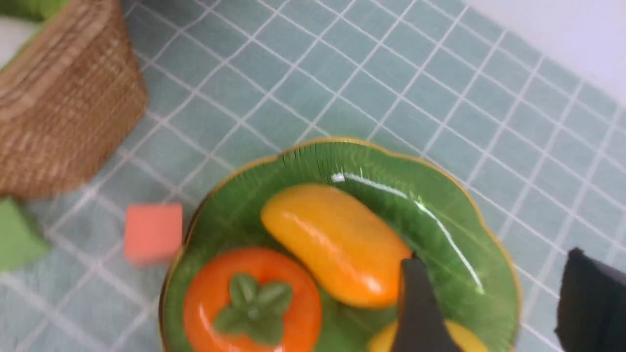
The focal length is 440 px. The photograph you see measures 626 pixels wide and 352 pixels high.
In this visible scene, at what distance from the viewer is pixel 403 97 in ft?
1.349

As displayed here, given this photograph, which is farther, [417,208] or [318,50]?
[318,50]

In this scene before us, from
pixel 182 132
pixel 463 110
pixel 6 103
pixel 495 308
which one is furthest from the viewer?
pixel 463 110

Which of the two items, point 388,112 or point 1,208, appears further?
point 388,112

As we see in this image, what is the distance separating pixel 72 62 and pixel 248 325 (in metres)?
0.179

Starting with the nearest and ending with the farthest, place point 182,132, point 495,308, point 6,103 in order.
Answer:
point 6,103, point 495,308, point 182,132

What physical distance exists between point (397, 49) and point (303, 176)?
178 millimetres

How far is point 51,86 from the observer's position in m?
0.244

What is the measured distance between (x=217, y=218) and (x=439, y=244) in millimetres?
168

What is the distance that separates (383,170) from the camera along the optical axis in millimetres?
341

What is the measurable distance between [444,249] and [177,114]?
24.2cm

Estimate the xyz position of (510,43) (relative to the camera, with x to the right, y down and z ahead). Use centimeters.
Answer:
(19.2, -14.5, 45.8)

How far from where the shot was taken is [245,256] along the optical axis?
0.279 meters

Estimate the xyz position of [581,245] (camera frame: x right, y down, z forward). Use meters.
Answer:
(0.223, 0.053, 0.385)

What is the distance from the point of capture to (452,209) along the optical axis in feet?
1.096

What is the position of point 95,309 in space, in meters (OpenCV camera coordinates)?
(-0.157, 0.086, 0.307)

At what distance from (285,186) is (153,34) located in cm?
19.3

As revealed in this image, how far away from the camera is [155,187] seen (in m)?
0.345

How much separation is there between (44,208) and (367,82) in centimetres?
28.2

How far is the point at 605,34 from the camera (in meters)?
0.417

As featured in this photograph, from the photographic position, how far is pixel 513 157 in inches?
15.97

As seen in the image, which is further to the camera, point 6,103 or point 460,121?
point 460,121

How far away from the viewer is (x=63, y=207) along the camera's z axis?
1.078 feet
